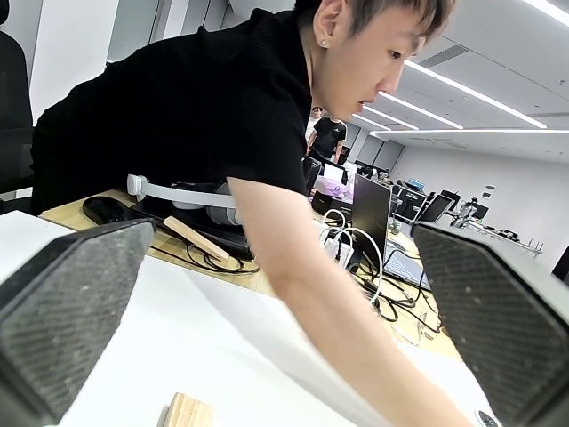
Checking: how far is point <182, 195> from my camera right now? Report lengths in cm. Digits only.
Answer:
53.3
Seen from the camera, which is farther off, point <272, 324> or point <114, 269>?
Answer:
point <272, 324>
How far from the camera would you say point <540, 386> is? Report lengths in cm. Digits only.
Answer:
5.0
delta depth point <398, 258> vs point <414, 410>? Report lengths in cm. Digits only.
Answer:
72.5
Please give distance of point <114, 269> from point <414, 410>. Report lengths in cm. Digits only.
Answer:
28.3
